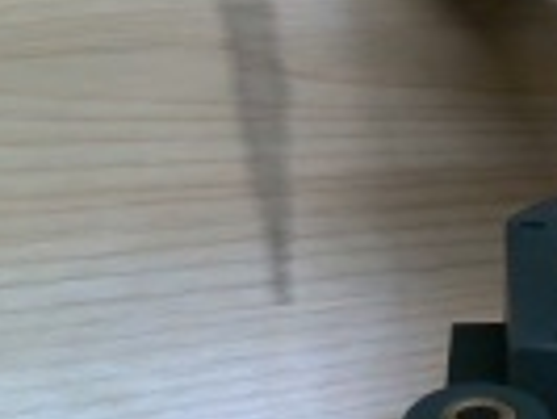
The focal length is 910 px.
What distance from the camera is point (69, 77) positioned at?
0.153 meters

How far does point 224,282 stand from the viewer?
0.455 feet

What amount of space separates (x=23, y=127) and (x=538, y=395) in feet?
0.319

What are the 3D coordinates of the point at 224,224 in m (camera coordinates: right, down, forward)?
(-0.007, 0.002, 0.143)

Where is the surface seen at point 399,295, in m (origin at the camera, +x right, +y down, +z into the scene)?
(0.019, 0.013, 0.140)

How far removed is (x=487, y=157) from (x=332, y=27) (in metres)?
0.035

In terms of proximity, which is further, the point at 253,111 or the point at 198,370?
the point at 253,111

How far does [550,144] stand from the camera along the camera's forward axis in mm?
156

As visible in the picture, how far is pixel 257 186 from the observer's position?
146 mm

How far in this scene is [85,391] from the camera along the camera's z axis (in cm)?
12.9

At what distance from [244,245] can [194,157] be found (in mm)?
17

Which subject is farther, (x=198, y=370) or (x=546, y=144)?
(x=546, y=144)

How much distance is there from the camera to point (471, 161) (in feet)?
0.500

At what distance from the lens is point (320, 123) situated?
0.153 metres

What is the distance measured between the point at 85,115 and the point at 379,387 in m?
0.061

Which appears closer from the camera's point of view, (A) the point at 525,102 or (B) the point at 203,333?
(B) the point at 203,333

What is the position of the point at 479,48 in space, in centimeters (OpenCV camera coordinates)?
(3.6, -3.0, 16.4)

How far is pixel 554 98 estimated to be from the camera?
16.0cm

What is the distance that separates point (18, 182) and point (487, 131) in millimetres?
74

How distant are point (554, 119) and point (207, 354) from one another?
7.4cm

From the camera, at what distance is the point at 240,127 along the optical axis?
15.1cm
